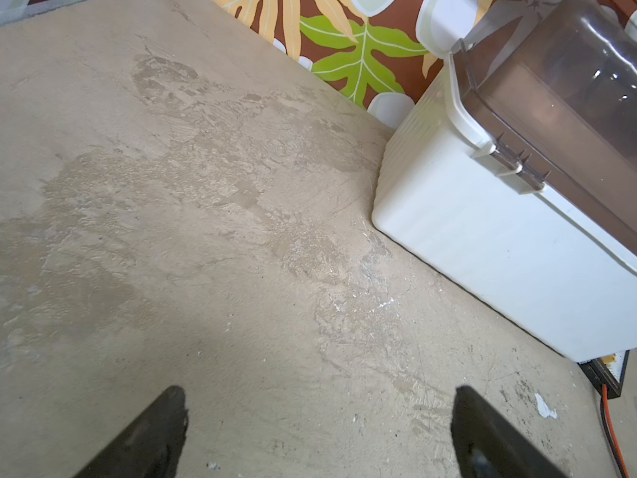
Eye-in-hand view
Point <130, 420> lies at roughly 16 centimetres from the camera.
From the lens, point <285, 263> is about 25 centimetres away.
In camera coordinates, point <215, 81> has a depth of 33 centimetres.
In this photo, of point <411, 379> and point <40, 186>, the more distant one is point <411, 379>.
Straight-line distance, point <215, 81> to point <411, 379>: 33 centimetres.
